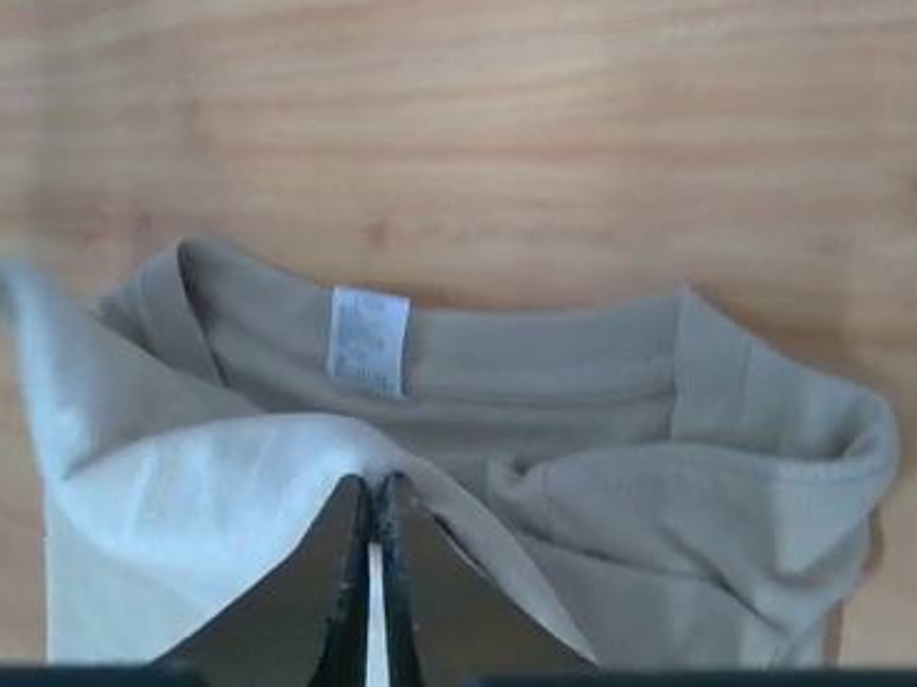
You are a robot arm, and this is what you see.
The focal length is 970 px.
TCP to the small white label along tool axis (cm) ... 11
